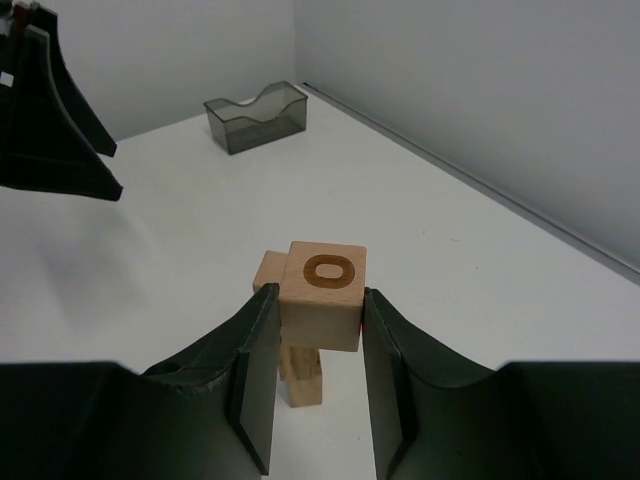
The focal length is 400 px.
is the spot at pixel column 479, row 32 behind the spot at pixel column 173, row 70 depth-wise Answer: Nope
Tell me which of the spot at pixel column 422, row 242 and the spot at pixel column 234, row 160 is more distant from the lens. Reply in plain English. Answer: Farther: the spot at pixel column 234, row 160
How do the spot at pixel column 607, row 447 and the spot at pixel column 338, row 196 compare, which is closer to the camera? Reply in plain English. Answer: Looks like the spot at pixel column 607, row 447.
